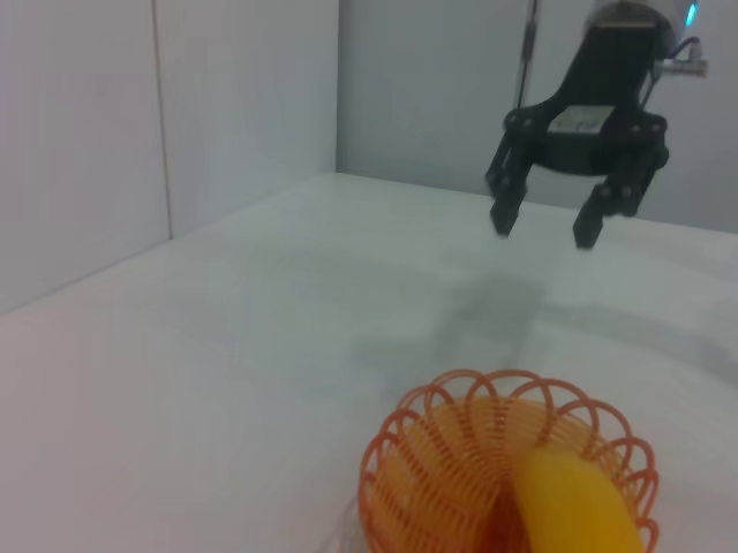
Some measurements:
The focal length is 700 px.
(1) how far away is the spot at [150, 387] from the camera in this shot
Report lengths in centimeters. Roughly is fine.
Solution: 49
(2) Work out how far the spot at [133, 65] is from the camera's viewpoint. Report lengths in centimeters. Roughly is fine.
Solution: 66
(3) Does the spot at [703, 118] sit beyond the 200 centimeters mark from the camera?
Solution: No
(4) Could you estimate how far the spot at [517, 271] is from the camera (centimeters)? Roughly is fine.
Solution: 72
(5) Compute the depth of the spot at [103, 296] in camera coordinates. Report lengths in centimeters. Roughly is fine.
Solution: 63
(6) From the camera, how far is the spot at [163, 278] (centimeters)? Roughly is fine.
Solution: 67
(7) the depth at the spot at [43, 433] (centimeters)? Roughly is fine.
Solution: 44
